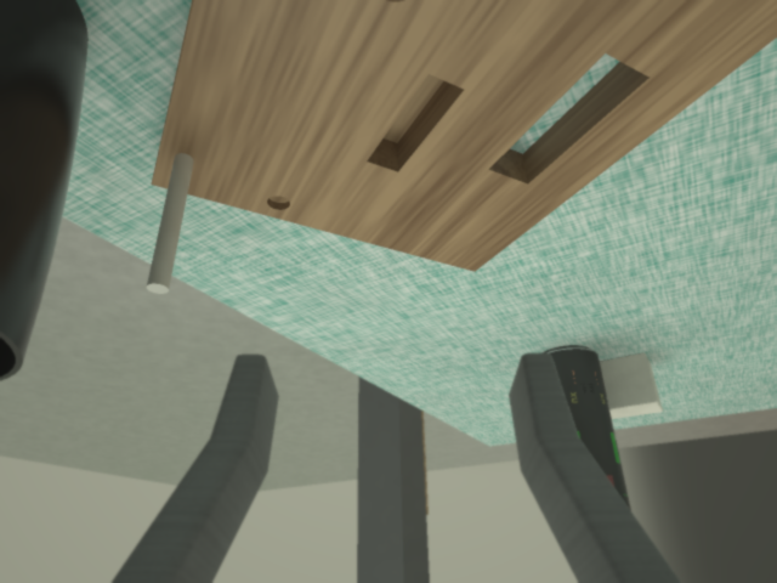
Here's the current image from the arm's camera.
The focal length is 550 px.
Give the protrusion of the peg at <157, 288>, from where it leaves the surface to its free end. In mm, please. approximately 60 millimeters
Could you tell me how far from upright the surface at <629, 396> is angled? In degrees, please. approximately 0°
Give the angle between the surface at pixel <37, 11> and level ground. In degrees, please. approximately 82°
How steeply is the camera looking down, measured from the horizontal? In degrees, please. approximately 28°
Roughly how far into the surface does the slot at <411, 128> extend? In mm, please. approximately 16 millimeters
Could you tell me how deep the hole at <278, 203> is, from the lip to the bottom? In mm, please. approximately 4 millimeters
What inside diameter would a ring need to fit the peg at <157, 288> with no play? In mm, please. approximately 7 millimeters
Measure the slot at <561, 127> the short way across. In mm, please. approximately 22 millimeters
